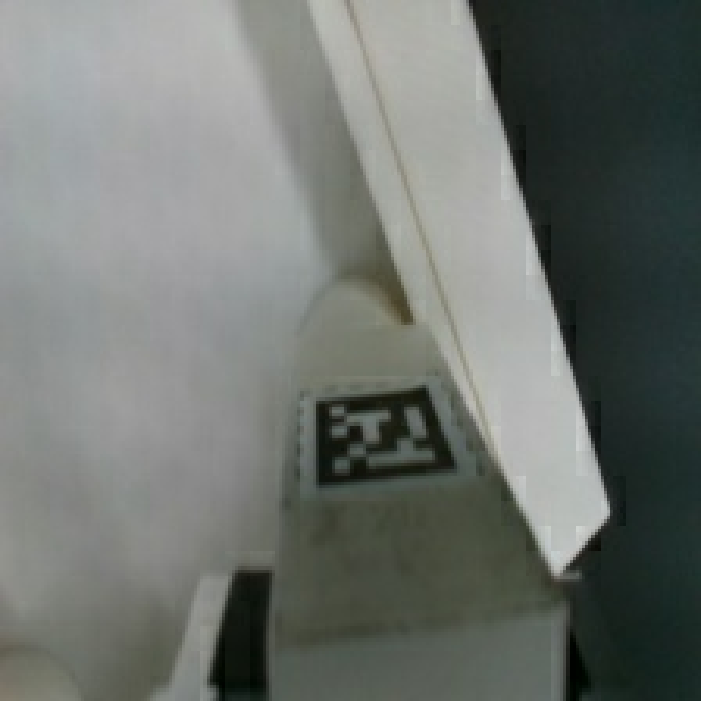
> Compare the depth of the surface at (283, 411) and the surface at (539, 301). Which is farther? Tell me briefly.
I think the surface at (283, 411).
